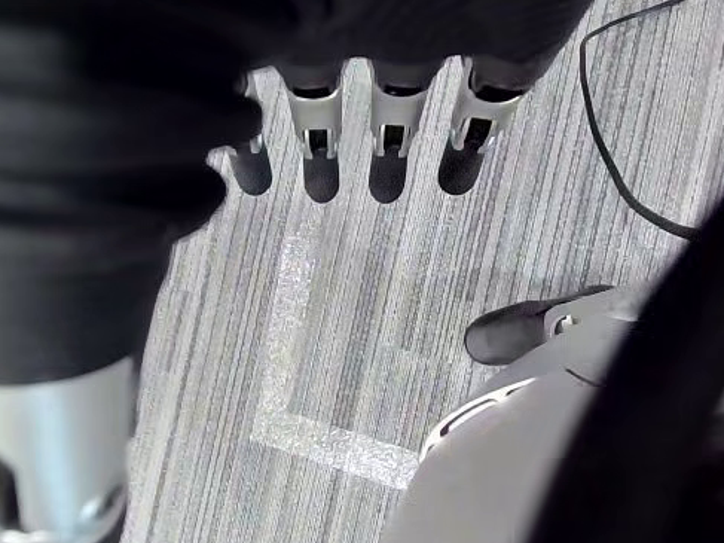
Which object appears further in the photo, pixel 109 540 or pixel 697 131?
pixel 697 131

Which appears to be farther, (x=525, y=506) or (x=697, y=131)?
(x=697, y=131)

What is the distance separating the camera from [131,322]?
0.199ft

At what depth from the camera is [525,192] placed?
0.58m

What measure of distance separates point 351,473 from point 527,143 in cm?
48.1

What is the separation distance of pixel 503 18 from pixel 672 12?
0.65m

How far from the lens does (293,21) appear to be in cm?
6.2

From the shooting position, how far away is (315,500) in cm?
61.1

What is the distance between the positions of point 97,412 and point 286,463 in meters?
0.62

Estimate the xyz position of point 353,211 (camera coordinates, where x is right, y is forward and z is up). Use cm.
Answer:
(-1.3, 62.3, 8.3)

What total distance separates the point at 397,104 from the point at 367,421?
532mm

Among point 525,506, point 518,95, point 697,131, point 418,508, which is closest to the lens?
point 525,506

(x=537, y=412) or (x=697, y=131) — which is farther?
(x=697, y=131)

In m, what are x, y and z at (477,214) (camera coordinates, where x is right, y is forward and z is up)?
(0.146, 0.591, 0.072)

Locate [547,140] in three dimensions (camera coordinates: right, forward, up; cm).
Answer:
(22.7, 58.1, 16.2)

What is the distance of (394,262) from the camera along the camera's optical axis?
60.9cm

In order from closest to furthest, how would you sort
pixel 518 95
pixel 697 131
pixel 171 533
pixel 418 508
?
1. pixel 518 95
2. pixel 418 508
3. pixel 697 131
4. pixel 171 533

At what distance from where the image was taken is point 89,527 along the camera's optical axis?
0.06 meters

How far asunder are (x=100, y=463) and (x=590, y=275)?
591 mm

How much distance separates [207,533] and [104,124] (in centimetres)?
74.7

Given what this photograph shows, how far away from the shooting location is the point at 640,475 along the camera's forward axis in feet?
0.24

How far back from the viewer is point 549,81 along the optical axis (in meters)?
0.58

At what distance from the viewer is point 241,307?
25.60 inches
